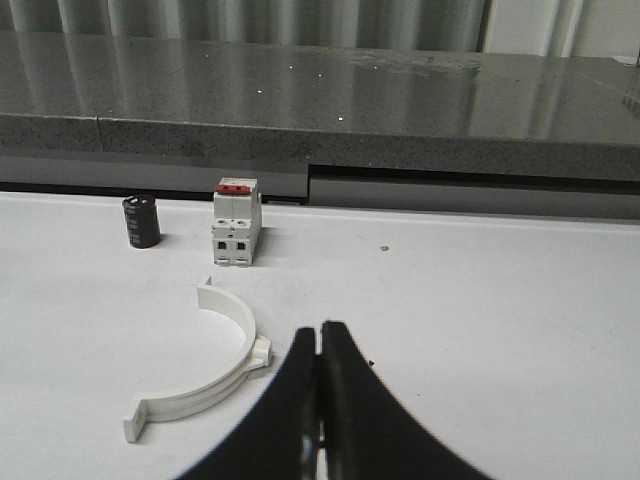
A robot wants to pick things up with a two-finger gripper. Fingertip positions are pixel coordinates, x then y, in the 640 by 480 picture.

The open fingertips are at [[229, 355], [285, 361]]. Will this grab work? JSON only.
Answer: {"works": true}

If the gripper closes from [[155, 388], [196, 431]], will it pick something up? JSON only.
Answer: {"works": false, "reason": "off_balance"}

